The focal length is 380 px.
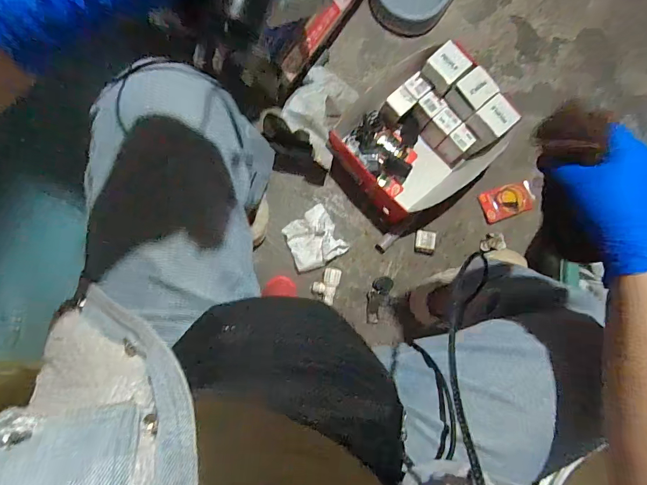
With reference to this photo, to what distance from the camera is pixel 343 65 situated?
0.84 m

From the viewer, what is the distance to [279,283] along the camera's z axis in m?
0.78

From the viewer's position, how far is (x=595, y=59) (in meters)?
0.89

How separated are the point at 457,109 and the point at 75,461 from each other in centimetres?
78.7

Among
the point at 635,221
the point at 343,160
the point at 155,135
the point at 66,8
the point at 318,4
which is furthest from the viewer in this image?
the point at 343,160

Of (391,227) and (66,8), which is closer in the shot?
(66,8)

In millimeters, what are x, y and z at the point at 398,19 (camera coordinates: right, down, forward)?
(173, -510, 856)

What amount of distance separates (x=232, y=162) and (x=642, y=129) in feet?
3.30

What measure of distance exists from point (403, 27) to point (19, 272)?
0.98 meters

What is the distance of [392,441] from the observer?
1.012 ft

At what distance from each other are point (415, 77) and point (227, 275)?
0.59 metres

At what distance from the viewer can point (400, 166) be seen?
0.79 meters

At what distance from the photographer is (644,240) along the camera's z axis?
11.62 inches

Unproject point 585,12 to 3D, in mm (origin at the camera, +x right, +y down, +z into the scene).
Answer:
(623, -545, 877)

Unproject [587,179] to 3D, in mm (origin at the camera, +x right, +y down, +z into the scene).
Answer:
(227, -54, 320)

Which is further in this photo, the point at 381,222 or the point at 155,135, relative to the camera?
the point at 381,222

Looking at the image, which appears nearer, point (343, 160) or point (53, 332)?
point (53, 332)

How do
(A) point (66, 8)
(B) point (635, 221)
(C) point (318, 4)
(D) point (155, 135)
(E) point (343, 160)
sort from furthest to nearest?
(E) point (343, 160) → (C) point (318, 4) → (D) point (155, 135) → (B) point (635, 221) → (A) point (66, 8)

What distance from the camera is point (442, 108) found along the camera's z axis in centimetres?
76.0

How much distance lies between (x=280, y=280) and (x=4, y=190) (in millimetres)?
569

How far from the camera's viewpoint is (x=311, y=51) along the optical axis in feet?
2.38

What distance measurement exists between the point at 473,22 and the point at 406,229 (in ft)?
1.76

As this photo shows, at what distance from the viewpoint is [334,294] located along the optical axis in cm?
76.7
